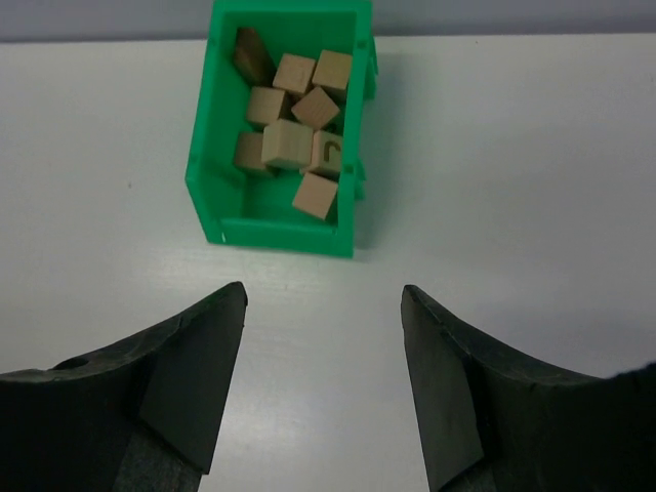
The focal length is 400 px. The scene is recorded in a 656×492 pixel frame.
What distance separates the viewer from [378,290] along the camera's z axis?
331 mm

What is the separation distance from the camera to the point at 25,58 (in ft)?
1.336

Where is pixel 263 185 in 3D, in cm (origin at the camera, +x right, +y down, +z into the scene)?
(-6.3, -5.2, 35.4)

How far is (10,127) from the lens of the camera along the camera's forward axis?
401 millimetres

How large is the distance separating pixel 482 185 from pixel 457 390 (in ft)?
0.904

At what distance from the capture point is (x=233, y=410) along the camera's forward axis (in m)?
0.339

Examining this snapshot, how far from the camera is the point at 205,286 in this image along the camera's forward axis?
1.159 feet

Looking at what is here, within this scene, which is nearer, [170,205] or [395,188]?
[395,188]

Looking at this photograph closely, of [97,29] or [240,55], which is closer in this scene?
[240,55]

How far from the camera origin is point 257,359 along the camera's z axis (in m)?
0.340

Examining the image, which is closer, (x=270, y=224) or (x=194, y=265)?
(x=270, y=224)

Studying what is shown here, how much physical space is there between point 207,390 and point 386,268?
23.4 cm

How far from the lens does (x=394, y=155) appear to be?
34.1cm

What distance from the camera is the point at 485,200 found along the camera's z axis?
1.071 ft

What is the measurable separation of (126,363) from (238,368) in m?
0.283

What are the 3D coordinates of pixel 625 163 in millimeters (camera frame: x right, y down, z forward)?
(228, -63, 314)

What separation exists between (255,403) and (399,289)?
153mm

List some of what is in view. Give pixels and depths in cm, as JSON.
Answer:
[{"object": "green bin", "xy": [277, 234], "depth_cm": 30.9}]
